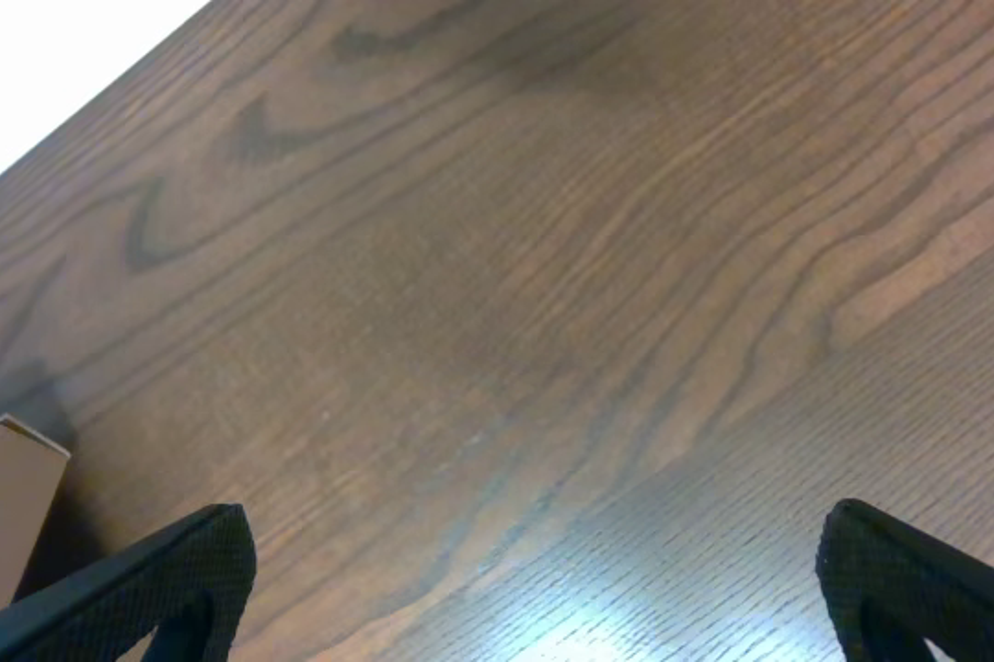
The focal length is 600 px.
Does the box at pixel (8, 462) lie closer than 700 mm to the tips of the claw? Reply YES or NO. YES
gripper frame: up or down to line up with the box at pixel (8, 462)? down
